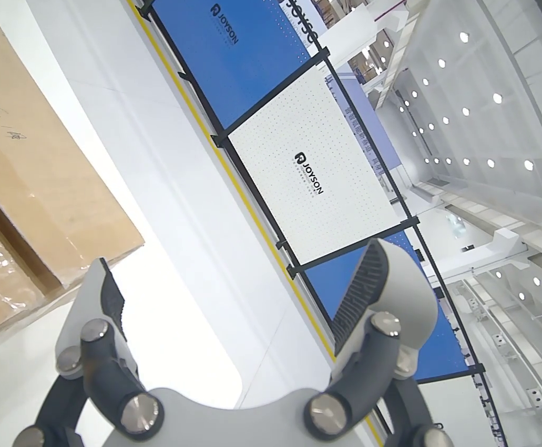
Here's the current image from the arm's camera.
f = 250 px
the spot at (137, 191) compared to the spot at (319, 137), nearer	The spot at (137, 191).
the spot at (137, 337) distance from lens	0.4 m.
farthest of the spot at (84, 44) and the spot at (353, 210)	The spot at (353, 210).
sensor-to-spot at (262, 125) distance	2.3 m.
